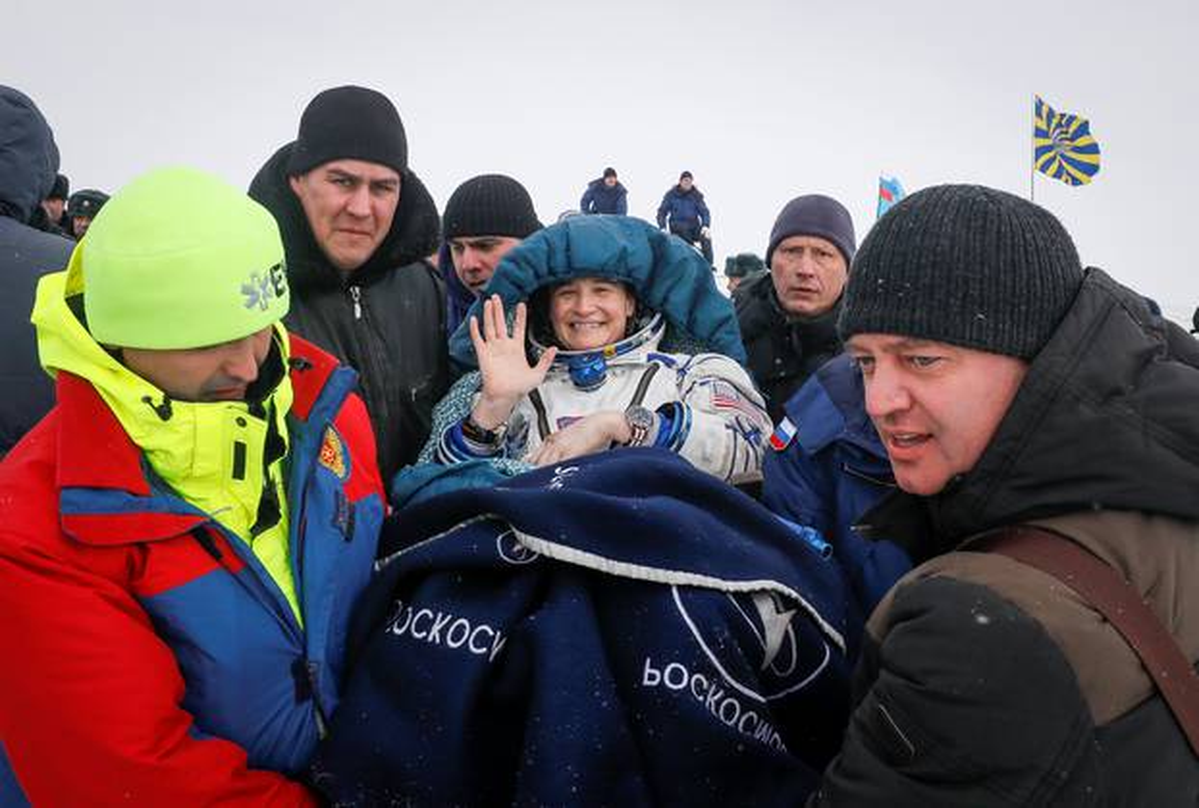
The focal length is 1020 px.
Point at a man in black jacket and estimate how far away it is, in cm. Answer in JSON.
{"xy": [363, 261], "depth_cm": 182.2}
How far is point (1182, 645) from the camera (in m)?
0.942
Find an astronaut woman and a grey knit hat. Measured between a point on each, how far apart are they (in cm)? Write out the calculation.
Astronaut woman: pixel (604, 355), depth ~ 180.3 cm
Grey knit hat: pixel (964, 272), depth ~ 105.8 cm
Gap in the image plane ~ 37.6 cm
Depth gap = 180.3 - 105.8 = 74.5 cm
Total distance = sqrt(gap in the image plane**2 + depth gap**2) = sqrt(37.6**2 + 74.5**2) = 83.5 cm
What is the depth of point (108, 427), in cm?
111.0
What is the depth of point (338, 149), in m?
1.751
